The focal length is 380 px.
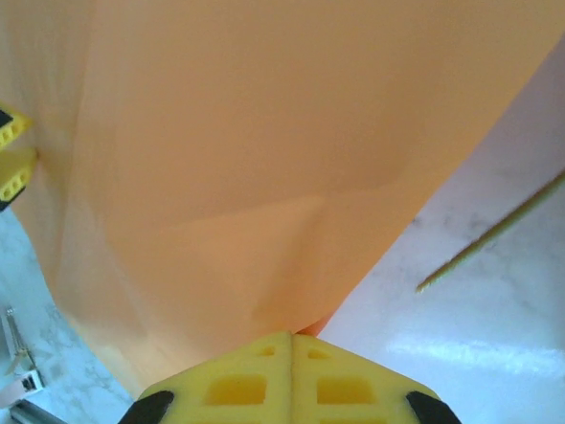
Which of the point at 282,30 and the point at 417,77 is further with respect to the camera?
the point at 282,30

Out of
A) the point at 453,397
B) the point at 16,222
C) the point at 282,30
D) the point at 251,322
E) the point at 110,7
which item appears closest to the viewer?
the point at 453,397

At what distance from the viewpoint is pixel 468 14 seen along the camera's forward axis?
0.128 m

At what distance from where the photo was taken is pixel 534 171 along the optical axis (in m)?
0.125

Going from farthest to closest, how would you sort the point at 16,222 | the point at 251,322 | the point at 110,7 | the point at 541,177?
the point at 16,222 → the point at 110,7 → the point at 251,322 → the point at 541,177

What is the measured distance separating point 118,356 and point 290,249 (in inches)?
9.78

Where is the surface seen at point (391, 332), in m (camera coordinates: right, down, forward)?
(0.049, 0.054, 0.169)

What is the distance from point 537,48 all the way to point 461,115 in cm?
3.0

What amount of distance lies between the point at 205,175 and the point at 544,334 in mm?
183

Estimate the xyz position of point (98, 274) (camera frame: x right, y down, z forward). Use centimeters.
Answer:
(-16.8, 5.7, 34.5)

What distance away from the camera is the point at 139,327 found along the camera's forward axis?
317mm

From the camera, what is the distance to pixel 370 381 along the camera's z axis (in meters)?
0.069

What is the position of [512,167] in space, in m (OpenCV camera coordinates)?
(0.080, -0.015, 0.129)

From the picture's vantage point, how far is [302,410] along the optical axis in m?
0.060

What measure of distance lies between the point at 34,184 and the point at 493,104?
433 millimetres

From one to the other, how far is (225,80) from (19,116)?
23.5 cm

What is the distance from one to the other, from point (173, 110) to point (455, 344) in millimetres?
202

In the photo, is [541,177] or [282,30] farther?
[282,30]

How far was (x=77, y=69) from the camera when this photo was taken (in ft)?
0.996

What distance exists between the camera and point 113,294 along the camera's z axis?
1.092ft

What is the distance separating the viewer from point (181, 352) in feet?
0.924

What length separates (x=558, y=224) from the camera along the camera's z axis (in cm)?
12.3

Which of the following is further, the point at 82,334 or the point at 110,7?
the point at 82,334
